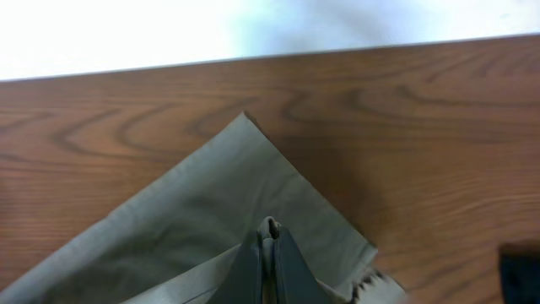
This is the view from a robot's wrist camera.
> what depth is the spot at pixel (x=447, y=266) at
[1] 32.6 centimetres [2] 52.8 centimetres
[1]
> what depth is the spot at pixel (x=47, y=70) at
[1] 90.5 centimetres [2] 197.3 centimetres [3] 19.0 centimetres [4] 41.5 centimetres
[4]
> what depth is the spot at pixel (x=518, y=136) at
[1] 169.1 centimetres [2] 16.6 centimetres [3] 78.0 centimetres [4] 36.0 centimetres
[4]
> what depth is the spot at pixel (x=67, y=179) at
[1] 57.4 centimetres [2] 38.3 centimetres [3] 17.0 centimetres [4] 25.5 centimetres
[2]
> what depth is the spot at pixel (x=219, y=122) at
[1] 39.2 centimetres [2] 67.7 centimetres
[1]
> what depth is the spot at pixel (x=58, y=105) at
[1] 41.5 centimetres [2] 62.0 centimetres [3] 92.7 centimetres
[1]
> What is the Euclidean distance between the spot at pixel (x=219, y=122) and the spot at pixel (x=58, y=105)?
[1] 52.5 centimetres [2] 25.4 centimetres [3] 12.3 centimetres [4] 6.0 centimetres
[2]
